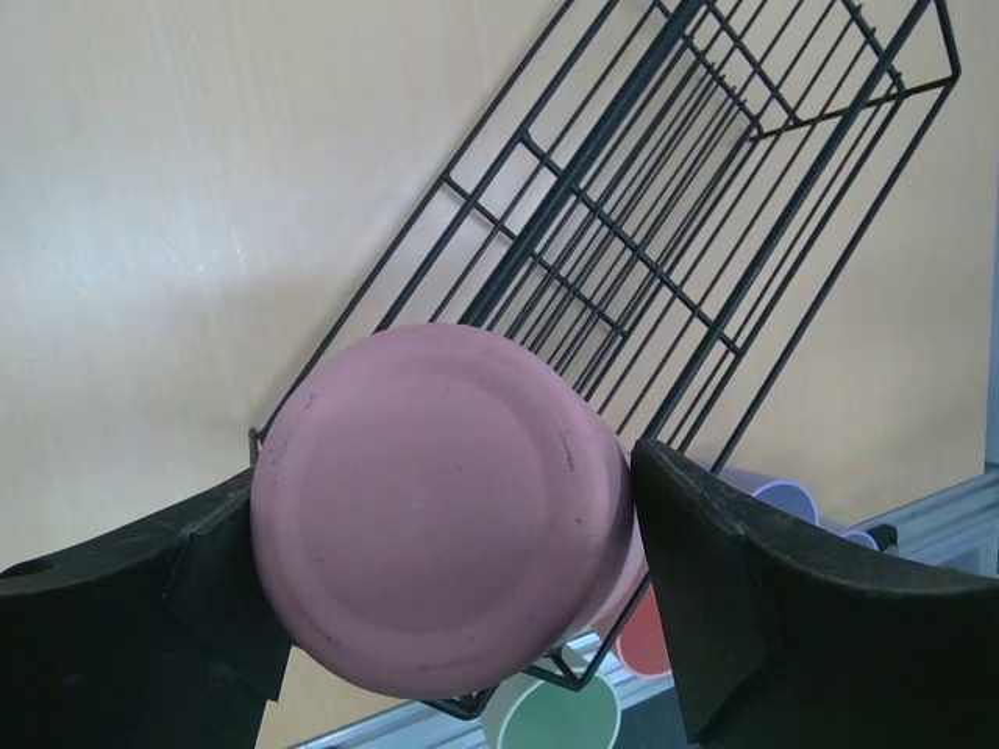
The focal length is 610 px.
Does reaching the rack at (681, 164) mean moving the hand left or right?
right
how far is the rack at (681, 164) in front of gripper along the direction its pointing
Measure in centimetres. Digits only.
36.7
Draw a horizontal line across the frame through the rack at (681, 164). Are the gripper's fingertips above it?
no
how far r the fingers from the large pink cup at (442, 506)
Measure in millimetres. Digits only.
44
